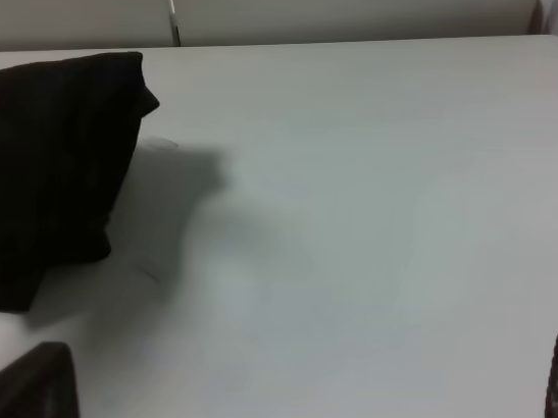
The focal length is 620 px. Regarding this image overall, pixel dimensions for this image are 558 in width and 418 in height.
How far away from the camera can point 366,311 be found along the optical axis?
441 mm

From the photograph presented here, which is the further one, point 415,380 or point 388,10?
point 388,10

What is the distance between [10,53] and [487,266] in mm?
524

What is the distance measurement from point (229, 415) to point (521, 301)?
0.221 meters

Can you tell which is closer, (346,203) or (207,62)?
(346,203)

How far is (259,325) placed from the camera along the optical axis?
43.5 centimetres

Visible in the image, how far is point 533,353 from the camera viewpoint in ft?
1.360

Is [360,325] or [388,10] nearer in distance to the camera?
[360,325]

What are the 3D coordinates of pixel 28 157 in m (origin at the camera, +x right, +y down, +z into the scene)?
(-0.162, -0.033, 0.410)

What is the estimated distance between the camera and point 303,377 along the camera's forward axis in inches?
16.02

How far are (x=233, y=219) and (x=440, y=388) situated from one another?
0.677 feet

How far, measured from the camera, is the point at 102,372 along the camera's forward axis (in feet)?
1.361

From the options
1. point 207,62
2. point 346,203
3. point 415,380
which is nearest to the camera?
point 415,380

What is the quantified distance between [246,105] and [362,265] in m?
0.219

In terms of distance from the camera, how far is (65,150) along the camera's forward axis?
43.7 cm

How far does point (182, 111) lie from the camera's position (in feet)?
1.965

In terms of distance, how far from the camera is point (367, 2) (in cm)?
66.3

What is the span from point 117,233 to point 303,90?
238 millimetres

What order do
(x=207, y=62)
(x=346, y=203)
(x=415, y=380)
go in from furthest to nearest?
1. (x=207, y=62)
2. (x=346, y=203)
3. (x=415, y=380)

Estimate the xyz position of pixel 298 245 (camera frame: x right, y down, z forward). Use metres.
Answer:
(0.015, 0.028, 0.484)

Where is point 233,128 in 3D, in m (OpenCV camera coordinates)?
(-0.043, -0.075, 0.581)

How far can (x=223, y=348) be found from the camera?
0.424 m

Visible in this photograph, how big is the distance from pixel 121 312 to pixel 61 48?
36.3 cm
